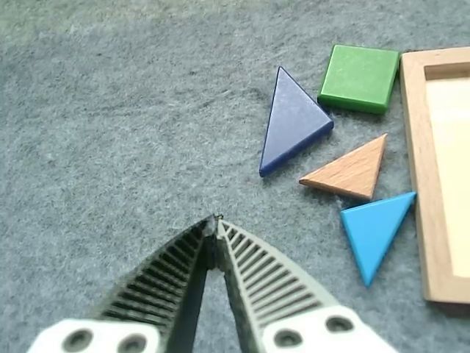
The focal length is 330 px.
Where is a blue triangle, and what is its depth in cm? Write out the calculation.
Location: (297, 123)
Opposite edges: (269, 121), (327, 132)
Span in the image = √((327 - 269)² + (132 - 121)²) = 59 px
Real span ≈ 3.1 cm
Depth = focal length · real span / span in the image = 330 · 3.1 / 59 = 17.3 cm
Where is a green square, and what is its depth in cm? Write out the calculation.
Location: (358, 81)
Opposite edges: (326, 72), (392, 83)
Span in the image = √((392 - 326)² + (83 - 72)²) = 67 px
Real span ≈ 3.3 cm
Depth = focal length · real span / span in the image = 330 · 3.3 / 67 = 16.3 cm
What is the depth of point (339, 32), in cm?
19.5
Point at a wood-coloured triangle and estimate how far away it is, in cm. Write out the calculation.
Location: (349, 176)
Opposite edges: (342, 156), (363, 197)
Span in the image = √((363 - 342)² + (197 - 156)²) = 46 px
Real span ≈ 2.2 cm
Depth = focal length · real span / span in the image = 330 · 2.2 / 46 = 15.8 cm
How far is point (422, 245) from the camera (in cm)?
14.1
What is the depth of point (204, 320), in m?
0.160
